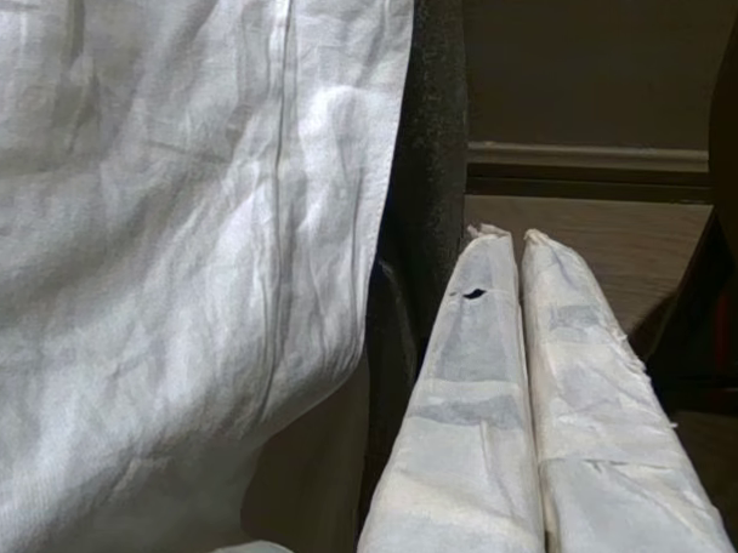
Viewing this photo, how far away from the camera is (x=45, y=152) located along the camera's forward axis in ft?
0.58

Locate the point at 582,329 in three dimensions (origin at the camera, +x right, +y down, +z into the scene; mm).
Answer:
(30, 7, 105)

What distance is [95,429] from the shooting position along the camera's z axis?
0.557 feet

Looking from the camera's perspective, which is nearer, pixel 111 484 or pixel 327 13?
pixel 111 484

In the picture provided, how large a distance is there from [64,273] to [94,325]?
1.3cm

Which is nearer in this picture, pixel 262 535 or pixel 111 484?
pixel 111 484

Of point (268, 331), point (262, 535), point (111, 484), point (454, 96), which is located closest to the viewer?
point (111, 484)

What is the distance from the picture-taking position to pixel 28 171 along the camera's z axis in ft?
0.56

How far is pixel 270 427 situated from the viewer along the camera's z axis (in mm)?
224

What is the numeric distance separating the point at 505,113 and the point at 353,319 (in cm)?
64.1

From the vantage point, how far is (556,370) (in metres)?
0.10

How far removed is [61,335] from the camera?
17.3 centimetres

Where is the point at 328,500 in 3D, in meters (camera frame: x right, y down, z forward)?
(-0.017, 0.102, 0.358)

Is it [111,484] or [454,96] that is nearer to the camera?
[111,484]

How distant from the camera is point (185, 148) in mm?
211

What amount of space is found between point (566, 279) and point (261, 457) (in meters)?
0.17

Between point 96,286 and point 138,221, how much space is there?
0.02 metres

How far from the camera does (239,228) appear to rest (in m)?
0.22

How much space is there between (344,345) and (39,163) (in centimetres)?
10.2

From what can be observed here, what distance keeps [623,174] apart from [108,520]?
0.82 meters

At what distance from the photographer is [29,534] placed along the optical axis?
0.508 feet

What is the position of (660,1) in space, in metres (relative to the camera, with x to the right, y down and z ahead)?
(0.260, -0.243, 0.673)

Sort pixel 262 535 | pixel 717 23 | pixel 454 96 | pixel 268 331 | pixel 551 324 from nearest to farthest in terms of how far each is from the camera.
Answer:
pixel 551 324 → pixel 268 331 → pixel 262 535 → pixel 454 96 → pixel 717 23
